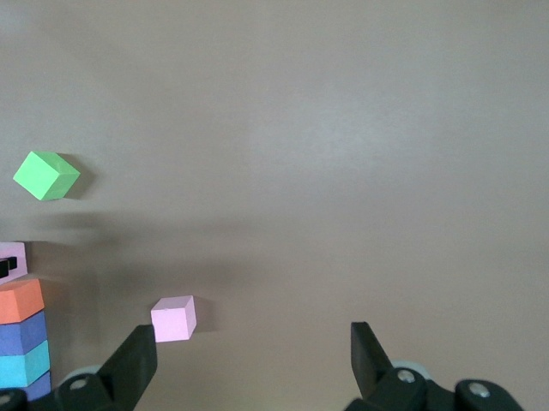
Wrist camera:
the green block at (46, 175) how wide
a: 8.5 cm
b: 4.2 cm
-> a
